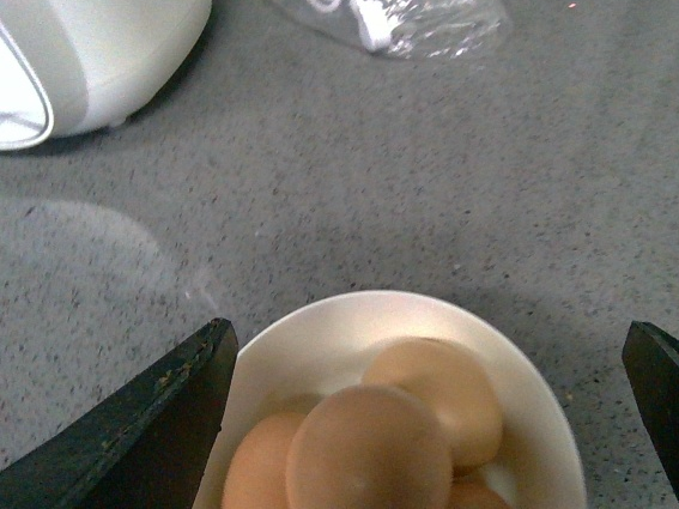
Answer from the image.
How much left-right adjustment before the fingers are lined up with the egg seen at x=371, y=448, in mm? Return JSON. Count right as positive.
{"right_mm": -11}
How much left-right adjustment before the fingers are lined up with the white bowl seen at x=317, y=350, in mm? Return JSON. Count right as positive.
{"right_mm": -32}
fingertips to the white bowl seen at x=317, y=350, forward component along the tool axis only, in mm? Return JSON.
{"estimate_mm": 53}
